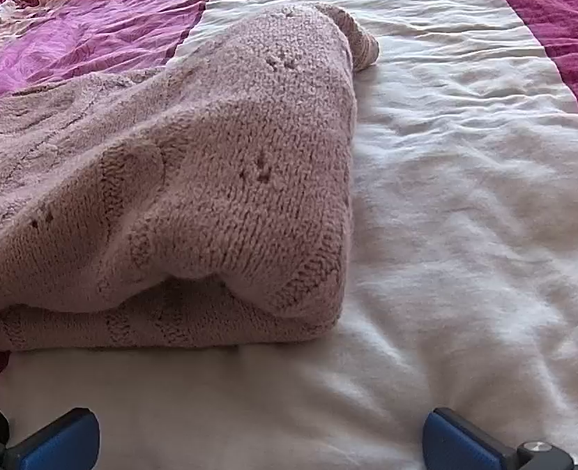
which one closer to camera, point (x=67, y=445) or point (x=343, y=266)? Answer: point (x=67, y=445)
What is the true 3D distance from point (x=57, y=127) to point (x=331, y=380), in centimetres? Answer: 20.2
Checking: how far is point (x=67, y=445) from point (x=343, y=266), in centimetres? Answer: 9.4
Determine whether point (x=189, y=245) is positioned farther from the camera than point (x=214, y=54). Answer: No.
how far point (x=354, y=452) from point (x=214, y=54)
(in centimetres) Answer: 16.0
Of point (x=57, y=127) and point (x=331, y=380), is the latter farther from the camera? Answer: No.
Estimate the distance from the camera to point (x=354, y=452). (in centimetres) Answer: 14.1
